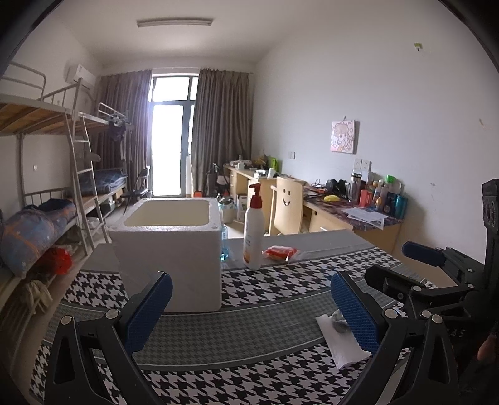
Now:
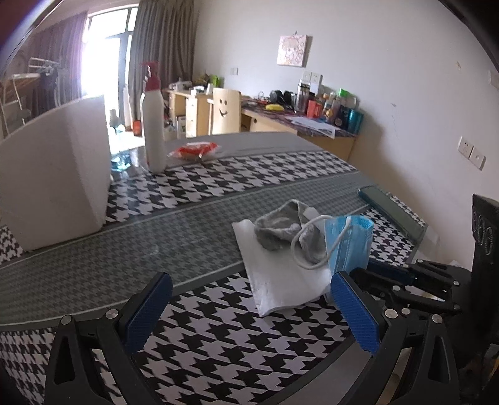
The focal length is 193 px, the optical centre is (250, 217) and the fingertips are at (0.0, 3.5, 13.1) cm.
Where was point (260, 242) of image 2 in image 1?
[335, 328]
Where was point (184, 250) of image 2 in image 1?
[286, 329]
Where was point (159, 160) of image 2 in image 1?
[258, 261]
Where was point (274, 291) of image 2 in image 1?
[346, 356]
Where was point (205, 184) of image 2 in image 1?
[293, 284]
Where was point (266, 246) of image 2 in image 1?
[338, 330]
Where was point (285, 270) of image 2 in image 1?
[348, 342]
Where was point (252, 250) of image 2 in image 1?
[330, 333]
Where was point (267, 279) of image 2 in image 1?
[341, 349]
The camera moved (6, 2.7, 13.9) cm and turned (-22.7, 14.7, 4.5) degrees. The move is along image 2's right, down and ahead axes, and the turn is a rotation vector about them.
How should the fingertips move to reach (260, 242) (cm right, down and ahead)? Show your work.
Same point in image 1: (335, 328)
Lens distortion: too large to triangulate
Depth: about 20.1 cm
Right of the camera = (x - centre x) * depth / focal length = (260 - 250) * 20.1 / 193 = 1.0 cm
Down from the camera = (y - centre y) * depth / focal length = (242 - 217) * 20.1 / 193 = 2.6 cm
Offset = (right, down, depth) - fingertips = (1.0, 2.6, 20.1) - (0.0, 3.5, 13.1) = (1.0, -0.9, 7.0) cm
Would the fingertips close on that exact spot? no
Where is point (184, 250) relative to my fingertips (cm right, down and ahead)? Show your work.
Same point in image 1: (286, 329)
Lens distortion: too large to triangulate
Depth: about 19.5 cm
Right of the camera: about -7.0 cm
Down from the camera: about 3.5 cm
Offset = (right, down, depth) - fingertips = (-7.0, 3.5, 19.5) - (0.0, 3.5, 13.1) = (-7.0, 0.0, 6.4) cm
Would the fingertips close on that exact spot? no
